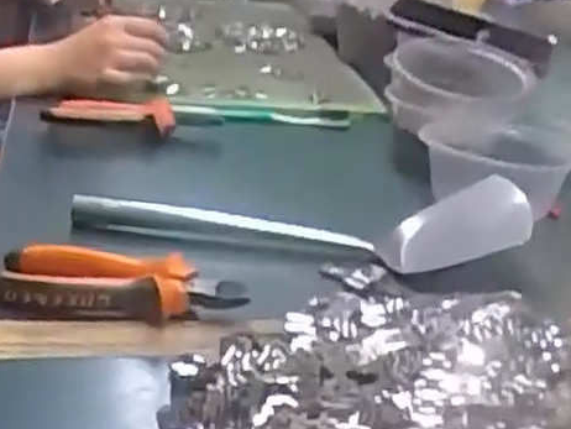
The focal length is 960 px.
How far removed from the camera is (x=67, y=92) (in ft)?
3.197

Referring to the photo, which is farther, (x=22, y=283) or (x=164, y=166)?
(x=164, y=166)

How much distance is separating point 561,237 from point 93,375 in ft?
1.361

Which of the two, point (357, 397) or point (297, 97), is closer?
point (357, 397)

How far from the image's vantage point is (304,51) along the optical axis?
51.89 inches

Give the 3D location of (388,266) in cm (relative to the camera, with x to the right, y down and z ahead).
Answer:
(6.8, 3.4, 64.0)

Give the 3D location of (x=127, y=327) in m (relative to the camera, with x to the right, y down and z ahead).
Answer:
(-0.090, 0.064, 0.544)

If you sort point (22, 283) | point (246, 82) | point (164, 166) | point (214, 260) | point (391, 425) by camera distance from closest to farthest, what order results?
1. point (391, 425)
2. point (22, 283)
3. point (214, 260)
4. point (164, 166)
5. point (246, 82)

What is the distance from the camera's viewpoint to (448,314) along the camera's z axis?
1.723 ft

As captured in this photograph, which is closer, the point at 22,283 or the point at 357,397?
the point at 357,397

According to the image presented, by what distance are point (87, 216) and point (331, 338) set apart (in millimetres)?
235

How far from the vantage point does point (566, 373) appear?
0.471 metres

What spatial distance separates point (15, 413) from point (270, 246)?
256 millimetres

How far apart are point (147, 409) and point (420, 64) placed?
0.542 m

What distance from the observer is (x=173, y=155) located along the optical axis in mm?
860

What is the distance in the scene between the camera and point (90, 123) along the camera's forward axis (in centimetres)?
90.6

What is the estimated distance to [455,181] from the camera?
731 mm

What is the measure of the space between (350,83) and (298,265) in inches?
25.07

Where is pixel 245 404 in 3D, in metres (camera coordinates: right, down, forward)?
(-0.019, 0.092, 0.461)

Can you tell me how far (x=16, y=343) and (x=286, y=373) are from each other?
0.511 ft

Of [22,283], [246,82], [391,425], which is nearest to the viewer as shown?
[391,425]

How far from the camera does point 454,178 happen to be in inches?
28.84

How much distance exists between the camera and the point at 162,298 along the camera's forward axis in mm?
555
